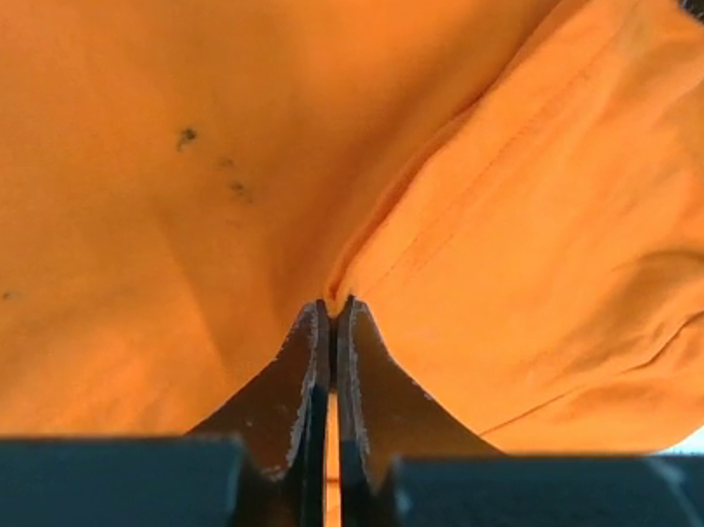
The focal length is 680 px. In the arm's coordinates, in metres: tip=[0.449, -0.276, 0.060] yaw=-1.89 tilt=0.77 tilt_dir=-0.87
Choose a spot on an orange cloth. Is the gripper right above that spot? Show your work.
Orange cloth: pixel (136, 84)
Going straight down, the gripper lands at: (263, 268)
Offset right in the picture ≈ -0.031 m
Offset up in the picture ≈ 0.050 m
Picture right, in the arm's axes = (cos(yaw), sin(yaw)) = (cos(-1.89), sin(-1.89)) = (-0.314, -0.949)
Picture up, in the arm's axes = (-sin(yaw), cos(yaw)) = (0.949, -0.314)
Move = offset right × picture right + offset up × picture up = -0.031 × (-0.314, -0.949) + 0.050 × (0.949, -0.314) = (0.057, 0.014) m
New position = tip + move = (0.449, -0.276) + (0.057, 0.014) = (0.506, -0.262) m
Distance to move = √(0.057² + 0.014²) = 0.059 m
Lined up (within 0.02 m)? 0.059 ≥ 0.02, so no
